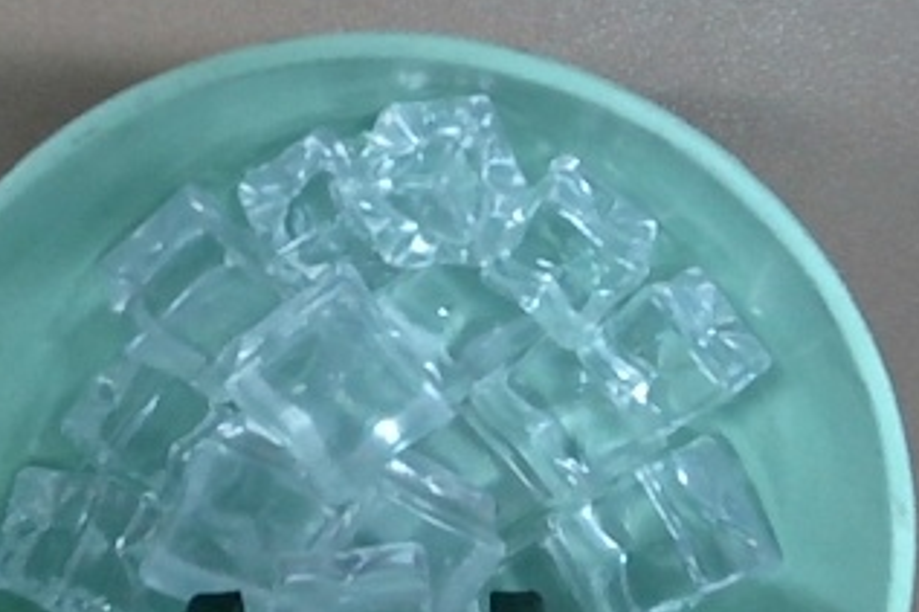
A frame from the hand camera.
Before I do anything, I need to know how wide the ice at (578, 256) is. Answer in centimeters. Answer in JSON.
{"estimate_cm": 1.8}
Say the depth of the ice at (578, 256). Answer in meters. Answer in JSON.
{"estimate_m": 0.158}
